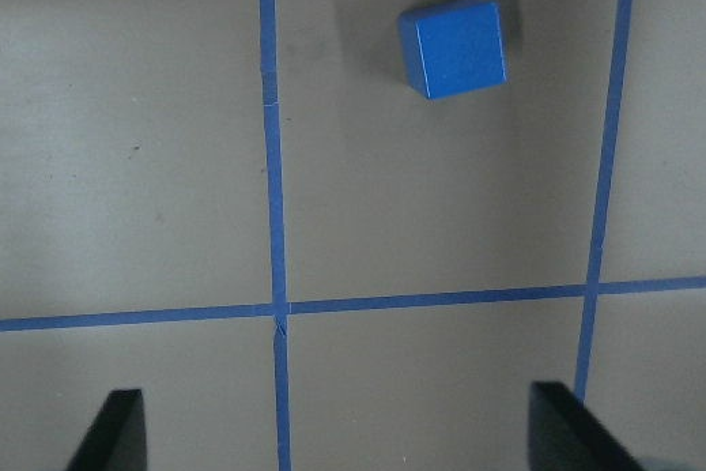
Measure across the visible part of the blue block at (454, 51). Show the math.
Physical span ≈ 5.3 cm
Edge pixels: (445, 4), (462, 91)
Span in the image = sqrt((462 - 445)^2 + (91 - 4)^2) = 89 px
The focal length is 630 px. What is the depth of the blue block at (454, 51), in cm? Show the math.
Depth = focal length * physical span / span in the image = 630 * 5.3 / 89 = 37.5 cm
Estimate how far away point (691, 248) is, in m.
0.475
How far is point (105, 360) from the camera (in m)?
0.479
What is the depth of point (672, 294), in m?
0.485
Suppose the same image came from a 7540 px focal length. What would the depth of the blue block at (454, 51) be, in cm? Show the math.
Depth = focal length * physical span / span in the image = 7540 * 5.3 / 89 = 449.0 cm
